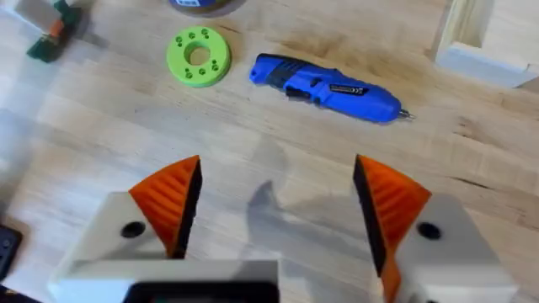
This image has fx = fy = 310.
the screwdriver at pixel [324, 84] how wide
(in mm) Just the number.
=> 53
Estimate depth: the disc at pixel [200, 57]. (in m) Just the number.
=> 0.46
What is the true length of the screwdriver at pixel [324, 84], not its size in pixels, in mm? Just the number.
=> 224
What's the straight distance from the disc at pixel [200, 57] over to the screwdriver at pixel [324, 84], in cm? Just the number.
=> 19
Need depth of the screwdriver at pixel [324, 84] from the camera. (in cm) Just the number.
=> 40
